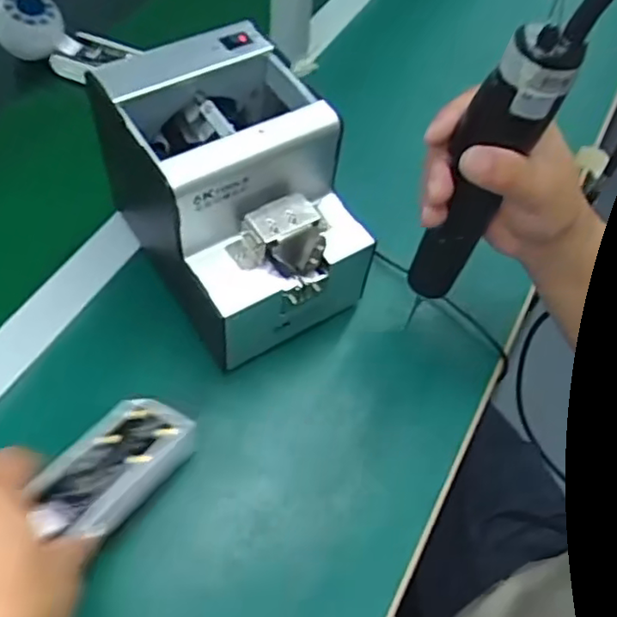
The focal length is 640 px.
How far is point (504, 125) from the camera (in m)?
0.378
